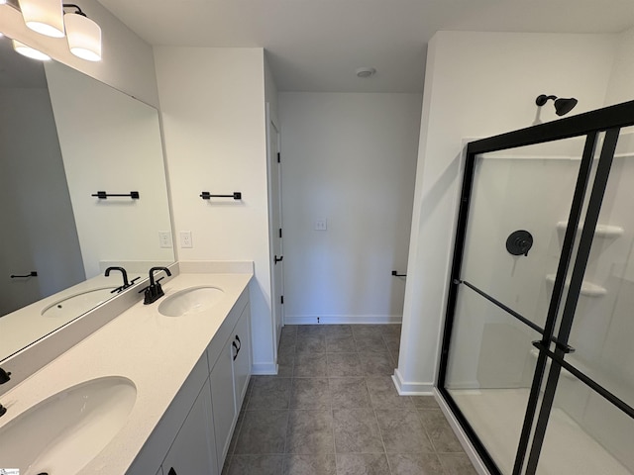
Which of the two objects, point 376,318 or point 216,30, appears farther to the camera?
point 376,318

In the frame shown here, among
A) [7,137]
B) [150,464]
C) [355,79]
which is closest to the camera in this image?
[150,464]

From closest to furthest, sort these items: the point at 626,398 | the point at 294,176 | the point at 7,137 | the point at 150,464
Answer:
the point at 150,464
the point at 7,137
the point at 626,398
the point at 294,176

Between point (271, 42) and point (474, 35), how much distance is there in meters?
1.25

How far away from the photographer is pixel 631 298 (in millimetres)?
1374

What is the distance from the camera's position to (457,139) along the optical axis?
64.4 inches

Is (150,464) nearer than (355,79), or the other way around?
(150,464)

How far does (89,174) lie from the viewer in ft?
4.21

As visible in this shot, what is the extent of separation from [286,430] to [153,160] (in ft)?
6.72

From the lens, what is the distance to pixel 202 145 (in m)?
1.81

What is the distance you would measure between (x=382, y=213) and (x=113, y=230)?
2327 mm

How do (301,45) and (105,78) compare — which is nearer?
(105,78)

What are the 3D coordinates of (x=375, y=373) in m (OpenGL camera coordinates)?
(0.52, -1.21, -2.24)

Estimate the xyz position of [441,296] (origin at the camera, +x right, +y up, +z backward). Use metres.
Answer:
(0.92, -0.44, -1.86)

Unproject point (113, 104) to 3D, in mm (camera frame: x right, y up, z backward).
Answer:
(-1156, 757, -1429)

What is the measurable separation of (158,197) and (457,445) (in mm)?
2600

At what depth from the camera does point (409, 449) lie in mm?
1585

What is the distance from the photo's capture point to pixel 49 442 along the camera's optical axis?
82 cm

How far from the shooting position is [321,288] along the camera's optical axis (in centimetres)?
293

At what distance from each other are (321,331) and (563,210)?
2329 mm

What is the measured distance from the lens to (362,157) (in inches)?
104

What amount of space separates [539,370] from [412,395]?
107 cm

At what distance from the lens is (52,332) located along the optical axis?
104 cm
